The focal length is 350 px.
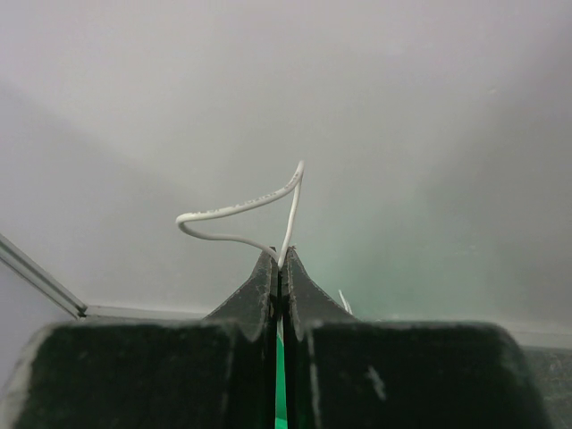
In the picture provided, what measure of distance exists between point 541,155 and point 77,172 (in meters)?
0.575

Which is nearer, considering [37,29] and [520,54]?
[520,54]

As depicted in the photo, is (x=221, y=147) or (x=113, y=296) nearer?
(x=221, y=147)

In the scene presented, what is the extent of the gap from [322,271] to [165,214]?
0.828 ft

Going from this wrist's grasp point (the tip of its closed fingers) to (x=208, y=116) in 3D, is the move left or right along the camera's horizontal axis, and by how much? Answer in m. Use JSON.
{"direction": "left", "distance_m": 0.082}

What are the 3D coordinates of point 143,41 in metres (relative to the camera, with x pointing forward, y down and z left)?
(0.344, -0.172, 0.140)

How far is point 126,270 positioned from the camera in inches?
26.56

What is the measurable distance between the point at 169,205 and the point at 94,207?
0.142 metres

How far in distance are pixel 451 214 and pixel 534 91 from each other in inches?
6.05

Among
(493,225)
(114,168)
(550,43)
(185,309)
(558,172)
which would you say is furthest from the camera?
(185,309)

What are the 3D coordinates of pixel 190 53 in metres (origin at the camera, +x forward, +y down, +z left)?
(0.340, -0.159, 0.092)

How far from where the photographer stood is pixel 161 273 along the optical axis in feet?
2.141

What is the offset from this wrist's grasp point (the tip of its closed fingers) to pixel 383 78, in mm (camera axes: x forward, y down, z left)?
(168, -143, -93)

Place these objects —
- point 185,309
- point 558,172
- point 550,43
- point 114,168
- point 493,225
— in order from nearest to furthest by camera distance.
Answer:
point 550,43
point 558,172
point 493,225
point 114,168
point 185,309

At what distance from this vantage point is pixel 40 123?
1.479 feet

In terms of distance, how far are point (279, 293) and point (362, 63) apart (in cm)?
27.4

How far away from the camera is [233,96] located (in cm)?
36.3

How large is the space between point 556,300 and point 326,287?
317mm

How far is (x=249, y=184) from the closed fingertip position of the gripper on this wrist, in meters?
0.304

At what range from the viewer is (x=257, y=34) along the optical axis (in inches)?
12.38

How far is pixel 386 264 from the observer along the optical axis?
496 mm

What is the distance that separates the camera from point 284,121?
1.214 ft

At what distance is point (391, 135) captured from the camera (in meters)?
0.355

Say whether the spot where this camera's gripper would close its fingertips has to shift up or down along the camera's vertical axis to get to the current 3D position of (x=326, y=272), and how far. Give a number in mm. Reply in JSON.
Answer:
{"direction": "down", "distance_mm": 69}

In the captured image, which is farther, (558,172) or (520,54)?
(558,172)

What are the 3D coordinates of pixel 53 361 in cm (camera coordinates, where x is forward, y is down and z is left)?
(3.2, 1.4, 2.2)

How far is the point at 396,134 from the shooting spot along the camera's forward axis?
0.353 meters
